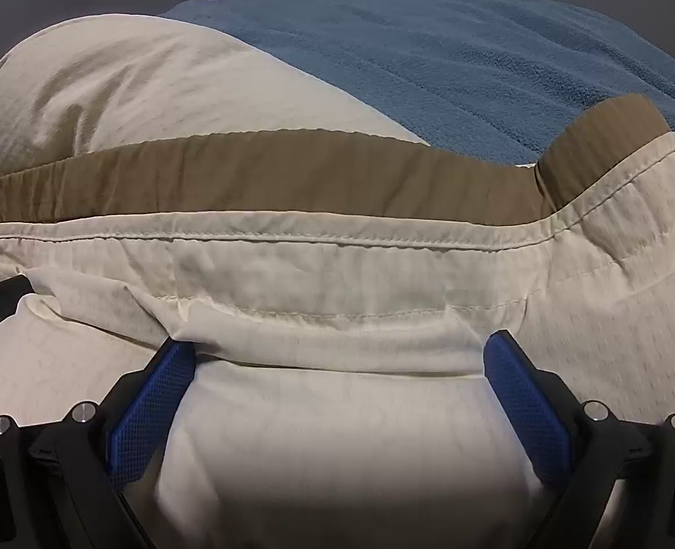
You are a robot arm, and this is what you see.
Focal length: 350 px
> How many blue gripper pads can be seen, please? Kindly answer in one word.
Two
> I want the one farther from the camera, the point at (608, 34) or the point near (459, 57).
the point at (608, 34)
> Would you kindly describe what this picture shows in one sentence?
A gripper with black and blue fingers is at a piece of cream fabric with a brown edge, with blue fabric lying behind it.
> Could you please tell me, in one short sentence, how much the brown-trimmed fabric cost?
I'm sorry, but the photo can't tell me its price.
